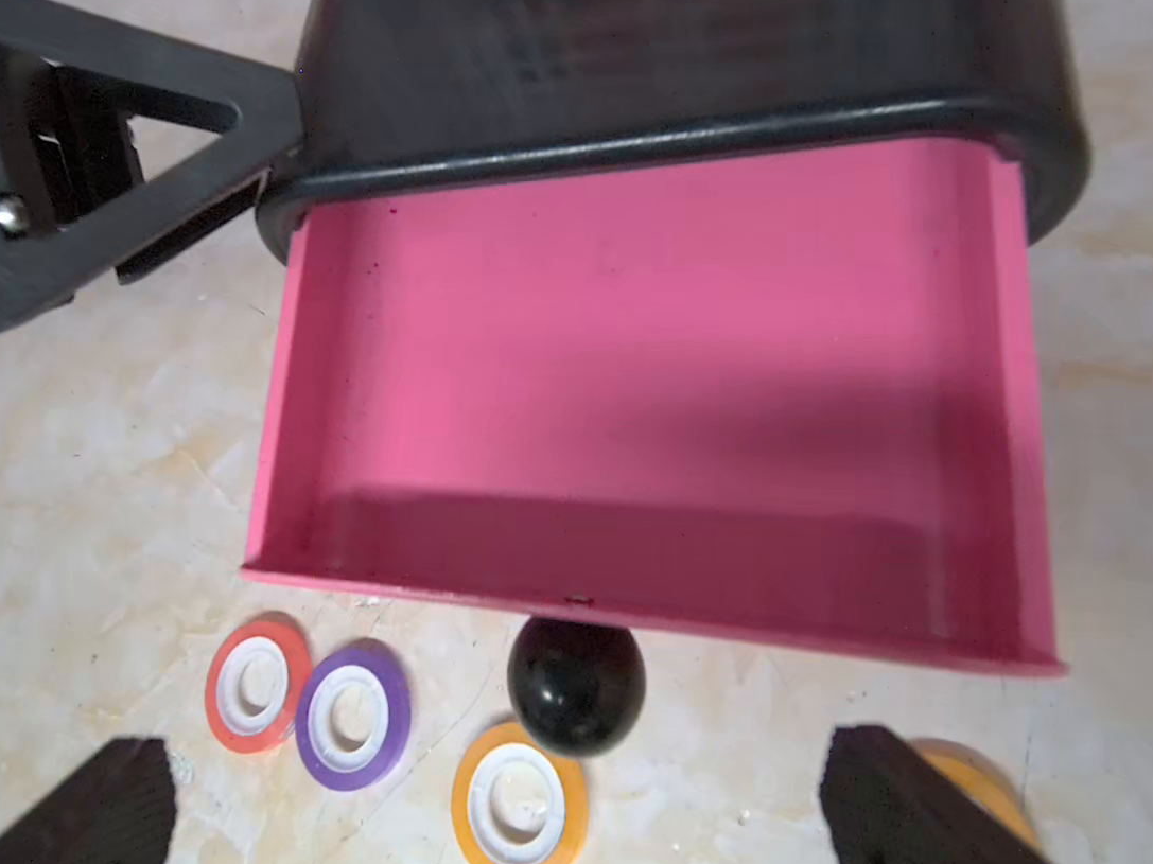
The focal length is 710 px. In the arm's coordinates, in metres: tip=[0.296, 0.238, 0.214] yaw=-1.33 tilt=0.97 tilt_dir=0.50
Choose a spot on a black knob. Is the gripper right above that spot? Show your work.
Black knob: at (577, 665)
Spot straight below the gripper: (684, 773)
Gap right in the picture ≈ -0.002 m
Gap up in the picture ≈ 0.021 m
Picture right, in the arm's axes = (cos(yaw), sin(yaw)) = (cos(-1.33), sin(-1.33)) = (0.238, -0.971)
Picture up, in the arm's axes = (-sin(yaw), cos(yaw)) = (0.971, 0.238)
Move = gap right · picture right + gap up · picture up = -0.002 · (0.238, -0.971) + 0.021 · (0.971, 0.238) = (0.020, 0.007) m
Target = tip + move = (0.296, 0.238) + (0.020, 0.007) = (0.316, 0.245) m
Distance to move = √(0.020² + 0.007²) = 0.021 m
Lined up (within 0.02 m)? 0.021 ≥ 0.02, so no
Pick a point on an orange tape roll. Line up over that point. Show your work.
Orange tape roll: at (513, 854)
Spot straight below the gripper: (684, 773)
Gap right in the picture ≈ -0.069 m
Gap up in the picture ≈ -0.027 m
Picture right, in the arm's axes = (cos(yaw), sin(yaw)) = (cos(-1.33), sin(-1.33)) = (0.238, -0.971)
Picture up, in the arm's axes = (-sin(yaw), cos(yaw)) = (0.971, 0.238)
Move = gap right · picture right + gap up · picture up = -0.069 · (0.238, -0.971) + (-0.027) · (0.971, 0.238) = (-0.043, 0.061) m
Target = tip + move = (0.296, 0.238) + (-0.043, 0.061) = (0.253, 0.299) m
Distance to move = √((-0.043)² + 0.061²) = 0.075 m
Already lined up (within 0.02 m)? 0.075 ≥ 0.02, so no
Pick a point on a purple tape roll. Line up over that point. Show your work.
Purple tape roll: at (365, 669)
Spot straight below the gripper: (684, 773)
Gap right in the picture ≈ -0.135 m
Gap up in the picture ≈ 0.037 m
Picture right, in the arm's axes = (cos(yaw), sin(yaw)) = (cos(-1.33), sin(-1.33)) = (0.238, -0.971)
Picture up, in the arm's axes = (-sin(yaw), cos(yaw)) = (0.971, 0.238)
Move = gap right · picture right + gap up · picture up = -0.135 · (0.238, -0.971) + 0.037 · (0.971, 0.238) = (0.004, 0.140) m
Target = tip + move = (0.296, 0.238) + (0.004, 0.140) = (0.300, 0.378) m
Distance to move = √(0.004² + 0.140²) = 0.140 m
Already lined up (within 0.02 m)? 0.140 ≥ 0.02, so no
